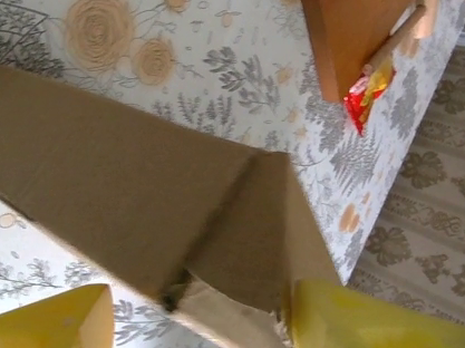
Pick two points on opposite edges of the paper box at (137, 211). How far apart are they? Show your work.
Physical size ~ 3.9 cm
Endpoints: (104, 268), (186, 128)
Size in pixels = sqrt((186 - 104)**2 + (268 - 128)**2) = 162 px
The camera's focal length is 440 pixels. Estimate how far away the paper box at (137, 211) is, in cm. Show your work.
Distance from the camera = focal length * physical size / size in pixels = 440 * 3.9 / 162 = 10.6 cm
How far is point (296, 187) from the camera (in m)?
0.105
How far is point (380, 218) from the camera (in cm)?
73.4
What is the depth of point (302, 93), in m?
0.389
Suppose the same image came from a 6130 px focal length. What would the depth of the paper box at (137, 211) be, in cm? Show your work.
Distance from the camera = focal length * physical size / size in pixels = 6130 * 3.9 / 162 = 147.6 cm
